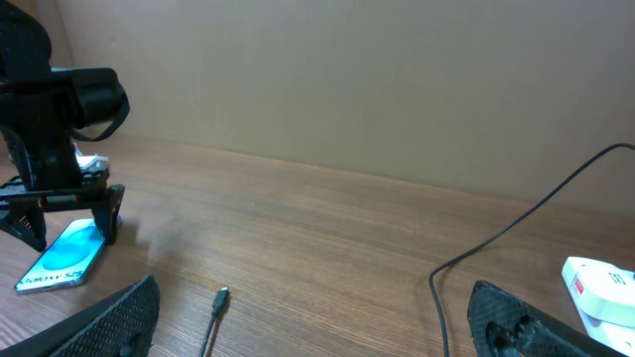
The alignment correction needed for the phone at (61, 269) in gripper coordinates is 297 mm left and 180 mm down.
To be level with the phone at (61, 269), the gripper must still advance 219 mm.
